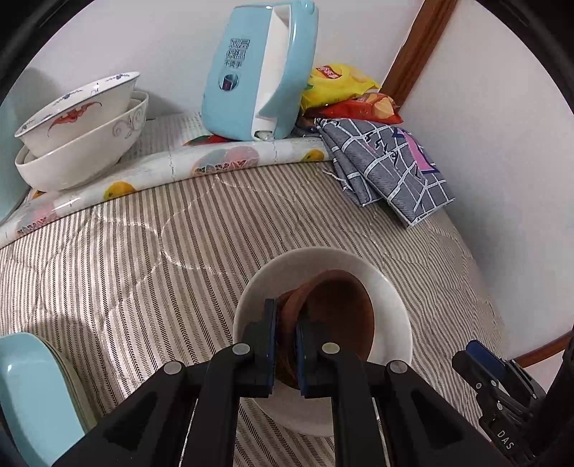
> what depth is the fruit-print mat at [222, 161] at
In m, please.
That's 0.222 m.
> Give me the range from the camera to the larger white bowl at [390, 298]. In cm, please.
Depth: 14.7 cm.
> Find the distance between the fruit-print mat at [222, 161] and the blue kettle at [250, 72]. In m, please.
Somewhere around 0.116 m.
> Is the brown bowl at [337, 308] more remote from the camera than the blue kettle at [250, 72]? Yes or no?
No.
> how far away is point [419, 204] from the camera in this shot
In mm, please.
Roughly 322 mm.
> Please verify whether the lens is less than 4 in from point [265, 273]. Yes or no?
No.
